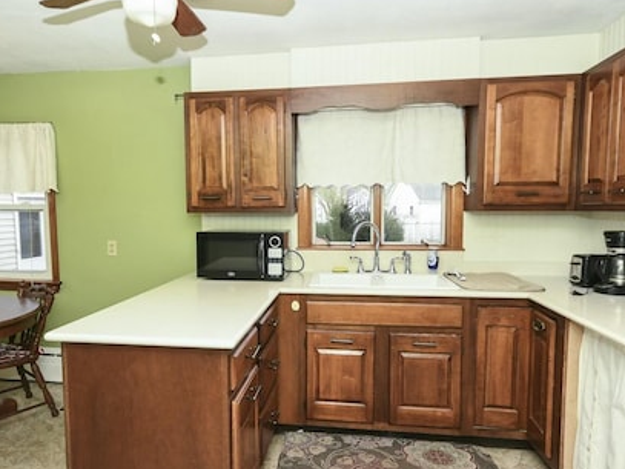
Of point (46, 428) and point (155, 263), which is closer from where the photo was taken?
point (46, 428)

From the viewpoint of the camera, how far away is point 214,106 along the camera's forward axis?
8.96ft

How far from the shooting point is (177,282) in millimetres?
2691

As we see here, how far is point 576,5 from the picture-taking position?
7.90 ft

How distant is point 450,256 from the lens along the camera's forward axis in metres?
2.99

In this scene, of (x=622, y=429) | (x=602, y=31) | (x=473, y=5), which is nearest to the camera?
(x=622, y=429)

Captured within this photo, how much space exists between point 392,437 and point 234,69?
2.59m

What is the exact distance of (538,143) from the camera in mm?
2619

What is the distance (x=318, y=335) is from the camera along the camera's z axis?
2.53m

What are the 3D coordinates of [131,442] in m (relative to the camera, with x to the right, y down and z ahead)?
(-0.68, 0.77, 1.55)

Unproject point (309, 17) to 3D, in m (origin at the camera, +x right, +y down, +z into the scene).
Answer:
(-0.03, -1.20, 2.41)

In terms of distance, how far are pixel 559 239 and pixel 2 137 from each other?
4.07m

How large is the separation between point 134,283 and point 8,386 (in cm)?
126

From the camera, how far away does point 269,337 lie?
2.27 m

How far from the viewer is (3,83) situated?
127 inches

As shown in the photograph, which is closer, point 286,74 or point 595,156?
point 595,156

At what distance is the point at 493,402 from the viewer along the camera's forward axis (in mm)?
2489

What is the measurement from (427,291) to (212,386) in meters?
1.39

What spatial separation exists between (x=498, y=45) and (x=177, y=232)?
2534 mm

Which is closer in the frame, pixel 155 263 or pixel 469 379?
pixel 469 379

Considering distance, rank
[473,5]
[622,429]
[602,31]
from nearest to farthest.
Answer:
[622,429] → [473,5] → [602,31]

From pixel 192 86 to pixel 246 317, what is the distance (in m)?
1.91

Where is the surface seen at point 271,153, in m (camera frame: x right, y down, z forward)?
(-0.27, -0.51, 2.73)
